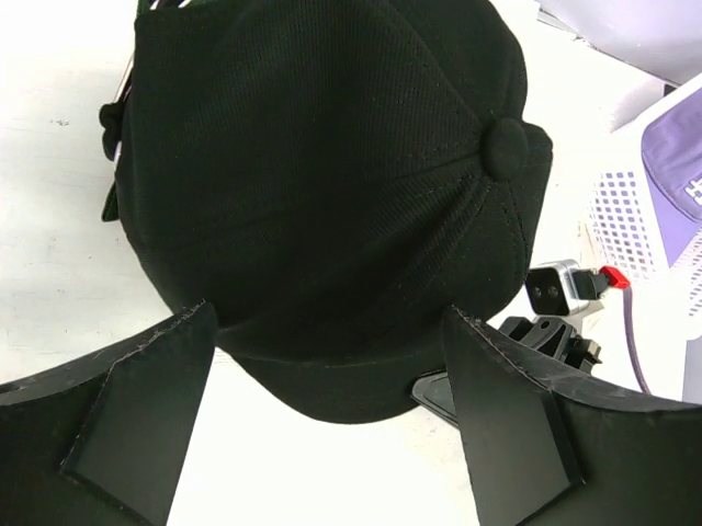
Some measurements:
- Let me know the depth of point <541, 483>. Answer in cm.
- approximately 7.6 centimetres
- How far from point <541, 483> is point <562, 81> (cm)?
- approximately 56.4 centimetres
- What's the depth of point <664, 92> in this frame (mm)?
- approximately 607 millimetres
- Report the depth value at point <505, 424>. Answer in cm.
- approximately 9.3 centimetres
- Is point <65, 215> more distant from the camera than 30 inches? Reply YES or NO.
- NO
